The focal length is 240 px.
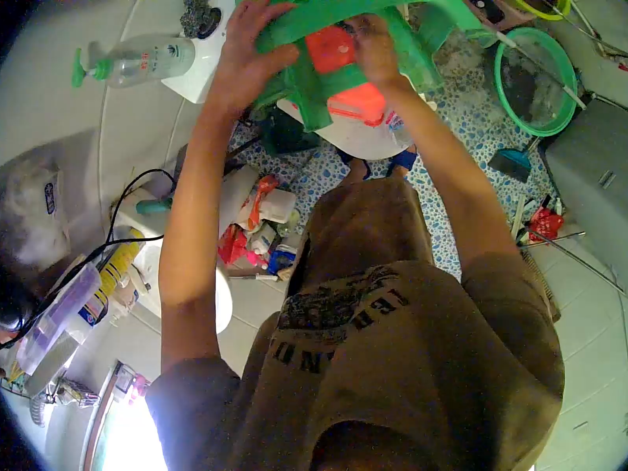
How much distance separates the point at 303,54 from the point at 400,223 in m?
0.452

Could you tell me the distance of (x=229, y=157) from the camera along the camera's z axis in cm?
117.9

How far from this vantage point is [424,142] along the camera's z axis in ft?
0.977

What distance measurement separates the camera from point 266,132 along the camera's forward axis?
3.601 ft

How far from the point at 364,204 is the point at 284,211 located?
2.056 ft

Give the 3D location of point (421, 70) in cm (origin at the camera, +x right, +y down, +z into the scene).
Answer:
(19.8, -31.7, 34.8)

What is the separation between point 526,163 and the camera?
90.8 cm

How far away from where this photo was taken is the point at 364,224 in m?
0.600

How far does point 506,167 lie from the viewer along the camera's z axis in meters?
0.957

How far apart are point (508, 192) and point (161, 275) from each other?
5.099 ft

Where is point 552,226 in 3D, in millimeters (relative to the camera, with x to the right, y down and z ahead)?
(1510, -43, 970)

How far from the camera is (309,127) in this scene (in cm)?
41.6

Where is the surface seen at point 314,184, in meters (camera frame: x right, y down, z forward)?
(-0.001, -0.269, 1.267)

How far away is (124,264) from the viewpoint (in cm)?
55.5

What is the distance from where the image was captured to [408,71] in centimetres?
35.3
